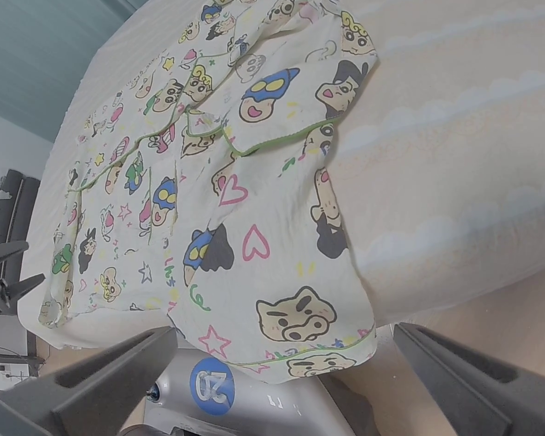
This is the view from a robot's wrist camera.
Which sits in front relative to the camera, the spot at (204, 103) or the spot at (268, 64)? Use a full sentence. Answer: Between the spot at (204, 103) and the spot at (268, 64), the one closer to the camera is the spot at (268, 64).
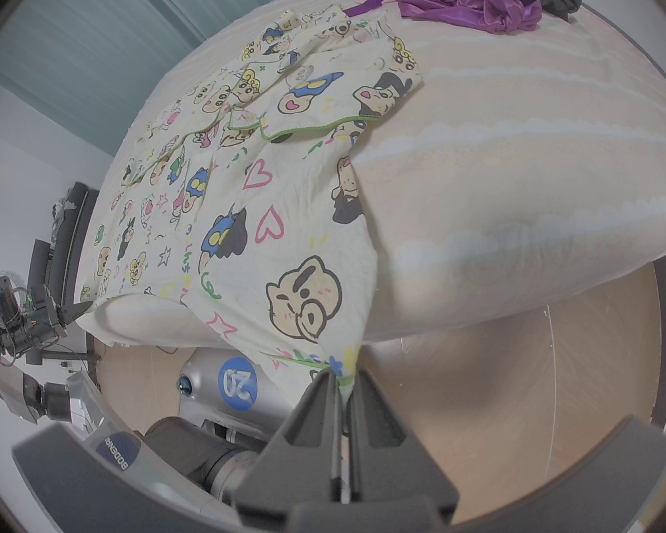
Which sits in front relative to the camera, the spot at (366, 176) or the spot at (500, 219)? Use a full sentence. Answer: Between the spot at (366, 176) and the spot at (500, 219), the one closer to the camera is the spot at (500, 219).
